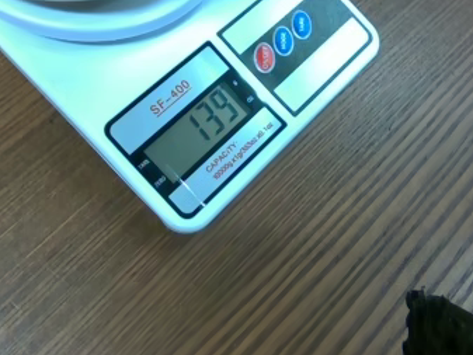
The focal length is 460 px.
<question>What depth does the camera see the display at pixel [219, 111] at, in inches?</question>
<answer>Approximately 8.4 in</answer>
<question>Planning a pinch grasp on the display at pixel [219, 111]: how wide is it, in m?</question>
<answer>Approximately 0.019 m</answer>
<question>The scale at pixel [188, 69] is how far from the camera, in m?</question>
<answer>Approximately 0.214 m</answer>
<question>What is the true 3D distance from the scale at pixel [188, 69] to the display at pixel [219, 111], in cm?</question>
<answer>Approximately 2.5 cm</answer>
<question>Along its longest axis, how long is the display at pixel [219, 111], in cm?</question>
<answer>Approximately 4.9 cm</answer>
